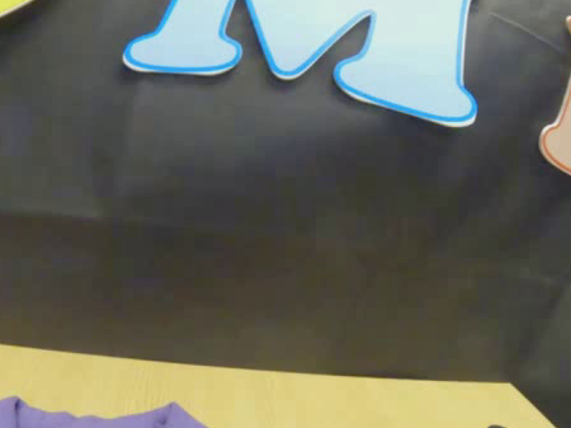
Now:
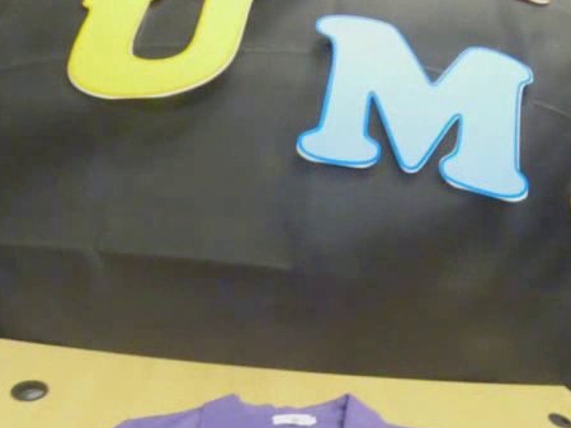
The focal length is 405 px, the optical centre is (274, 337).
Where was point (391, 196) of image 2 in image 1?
[259, 112]
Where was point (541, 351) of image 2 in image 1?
[482, 338]
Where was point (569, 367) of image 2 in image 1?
[517, 360]
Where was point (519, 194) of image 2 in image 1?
[462, 118]
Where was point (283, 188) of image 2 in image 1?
[101, 109]
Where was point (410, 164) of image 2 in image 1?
[287, 68]
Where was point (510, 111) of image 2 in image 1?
[452, 16]
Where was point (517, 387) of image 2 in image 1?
[444, 385]
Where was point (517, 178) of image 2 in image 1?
[459, 96]
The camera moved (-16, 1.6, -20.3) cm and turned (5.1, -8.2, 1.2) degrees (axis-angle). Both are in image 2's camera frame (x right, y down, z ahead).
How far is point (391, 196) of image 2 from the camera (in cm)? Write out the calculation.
Match in image 1: (259, 112)
Lens distortion: too large to triangulate
Depth by eye ≈ 60.8 cm
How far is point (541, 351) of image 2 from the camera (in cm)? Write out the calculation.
Match in image 1: (482, 338)
Lens distortion: too large to triangulate
Depth by eye ≈ 73.9 cm
